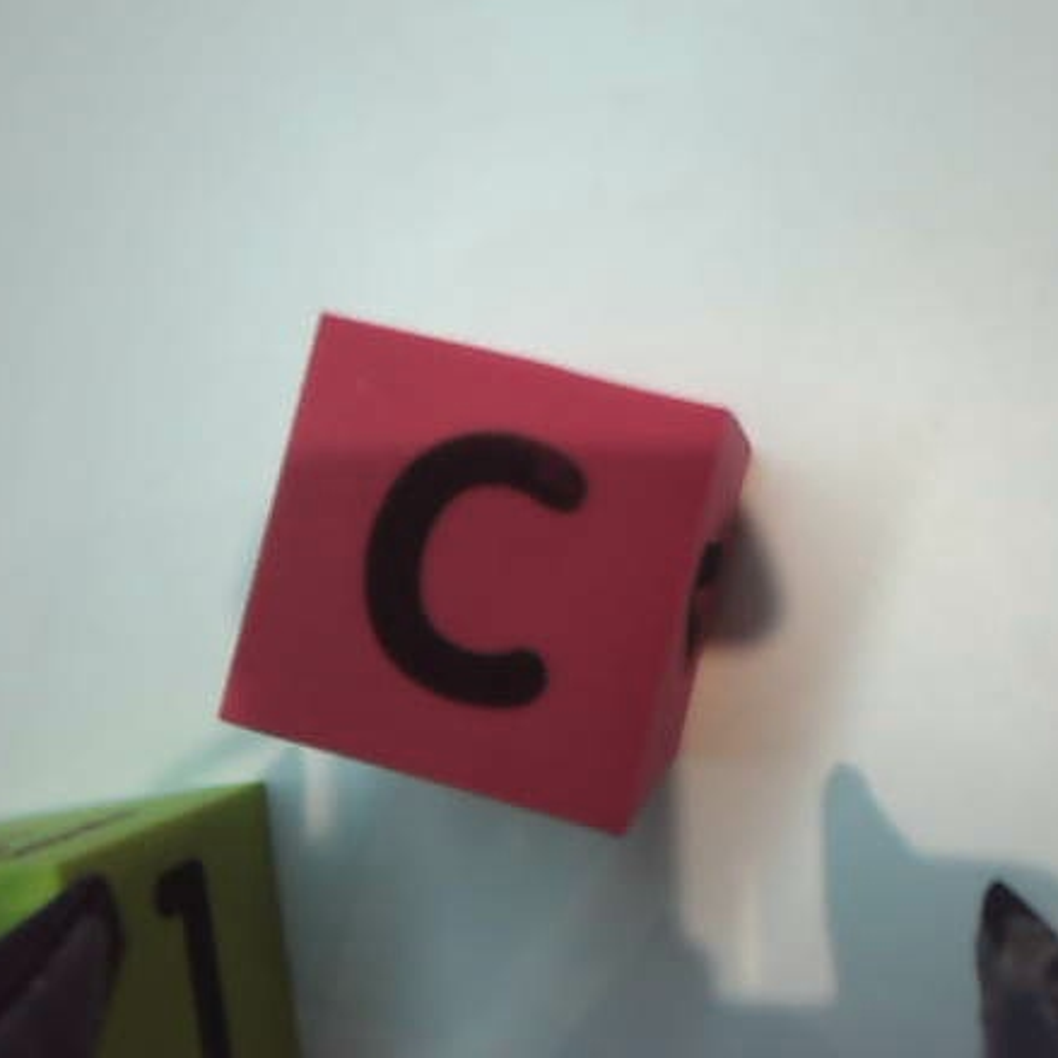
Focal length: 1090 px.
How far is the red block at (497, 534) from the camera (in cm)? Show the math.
True size: about 4.9 cm
Endpoints: (436, 779), (540, 365)
Size in the image = sqrt((540 - 436)^2 + (779 - 365)^2) = 427 px
Distance from the camera = focal length * true size / size in the image = 1090 * 4.9 / 427 = 12.5 cm
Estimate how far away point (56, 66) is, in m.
0.20
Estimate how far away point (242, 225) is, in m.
0.19
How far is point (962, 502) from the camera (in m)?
0.17
